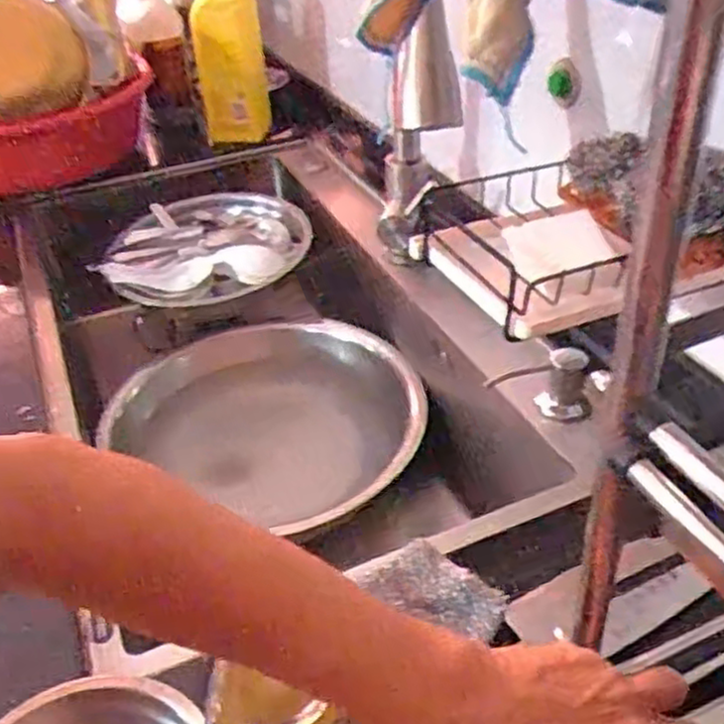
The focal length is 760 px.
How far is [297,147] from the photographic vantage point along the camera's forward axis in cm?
122.3

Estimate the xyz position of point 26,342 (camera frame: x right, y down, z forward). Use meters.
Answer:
(-0.415, -0.024, 0.944)

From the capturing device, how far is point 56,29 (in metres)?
0.993

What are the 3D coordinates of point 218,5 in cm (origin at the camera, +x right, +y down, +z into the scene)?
(-20.8, -51.7, 110.9)

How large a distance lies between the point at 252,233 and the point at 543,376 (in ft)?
1.593

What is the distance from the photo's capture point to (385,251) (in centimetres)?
86.3

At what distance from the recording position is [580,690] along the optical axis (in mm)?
317

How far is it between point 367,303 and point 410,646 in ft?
2.111

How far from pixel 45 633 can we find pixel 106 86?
80.4 cm

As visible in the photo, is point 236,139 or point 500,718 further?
point 236,139

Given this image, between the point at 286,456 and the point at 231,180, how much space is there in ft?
1.431

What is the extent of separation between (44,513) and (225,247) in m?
0.725

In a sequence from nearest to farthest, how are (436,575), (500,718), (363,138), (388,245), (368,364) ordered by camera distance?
(500,718) → (436,575) → (388,245) → (368,364) → (363,138)

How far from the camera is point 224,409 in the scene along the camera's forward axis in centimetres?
98.2

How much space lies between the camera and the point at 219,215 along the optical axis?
3.399 feet

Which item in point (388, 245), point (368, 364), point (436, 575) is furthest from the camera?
point (368, 364)

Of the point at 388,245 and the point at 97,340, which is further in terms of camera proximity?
the point at 97,340

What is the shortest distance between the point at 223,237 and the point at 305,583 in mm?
753

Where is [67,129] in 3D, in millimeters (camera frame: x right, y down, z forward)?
(-414, -327, 1075)

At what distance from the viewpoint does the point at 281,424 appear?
39.33 inches

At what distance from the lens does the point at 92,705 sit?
0.419 meters

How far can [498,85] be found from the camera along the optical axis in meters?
0.365
